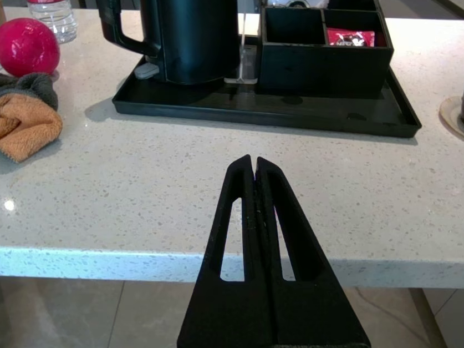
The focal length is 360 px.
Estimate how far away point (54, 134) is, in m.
0.368
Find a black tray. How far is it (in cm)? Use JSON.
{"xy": [381, 115], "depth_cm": 44.5}
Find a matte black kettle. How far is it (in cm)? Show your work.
Pixel: (189, 45)
Opposite edges: (103, 34), (238, 34)
Size in pixels = 238 - 103 = 135 px
True size ≈ 16.6 cm
Depth = focal length * true size / size in pixels = 360 * 16.6 / 135 = 44.3 cm
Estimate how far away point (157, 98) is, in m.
0.468
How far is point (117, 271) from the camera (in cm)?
30.5
